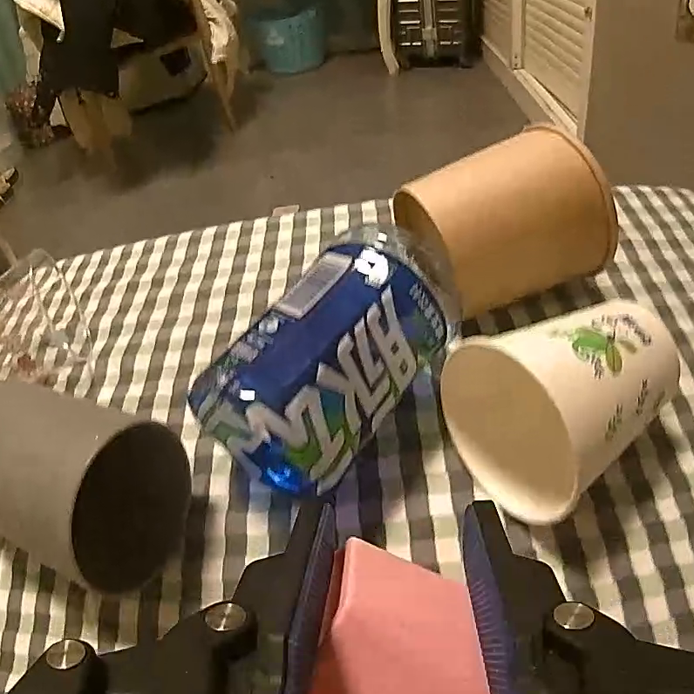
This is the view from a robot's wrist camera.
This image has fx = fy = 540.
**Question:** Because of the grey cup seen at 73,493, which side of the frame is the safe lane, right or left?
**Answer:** right

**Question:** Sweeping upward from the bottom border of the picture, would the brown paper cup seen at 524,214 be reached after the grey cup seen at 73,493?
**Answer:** yes

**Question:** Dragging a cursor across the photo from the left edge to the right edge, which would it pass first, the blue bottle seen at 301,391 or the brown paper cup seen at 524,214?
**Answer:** the blue bottle

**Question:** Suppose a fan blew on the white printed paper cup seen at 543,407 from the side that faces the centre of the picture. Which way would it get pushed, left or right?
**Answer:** right

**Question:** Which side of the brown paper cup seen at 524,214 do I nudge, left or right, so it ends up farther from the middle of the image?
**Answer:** left

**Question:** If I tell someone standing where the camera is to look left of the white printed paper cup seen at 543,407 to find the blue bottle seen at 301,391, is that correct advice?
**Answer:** yes

